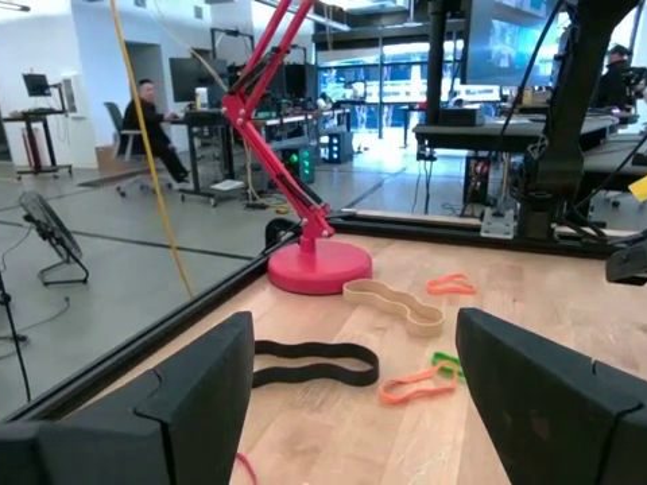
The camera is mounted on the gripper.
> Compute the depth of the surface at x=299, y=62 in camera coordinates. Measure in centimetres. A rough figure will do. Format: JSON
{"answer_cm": 450}
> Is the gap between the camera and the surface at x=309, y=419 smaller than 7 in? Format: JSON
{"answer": false}
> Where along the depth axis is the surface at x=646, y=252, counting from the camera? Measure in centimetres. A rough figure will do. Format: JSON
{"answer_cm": 28}
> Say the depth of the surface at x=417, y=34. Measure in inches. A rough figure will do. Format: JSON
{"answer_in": 171}
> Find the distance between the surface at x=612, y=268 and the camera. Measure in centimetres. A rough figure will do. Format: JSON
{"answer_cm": 31}
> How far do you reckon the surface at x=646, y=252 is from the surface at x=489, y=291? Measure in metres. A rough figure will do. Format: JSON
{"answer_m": 0.28}
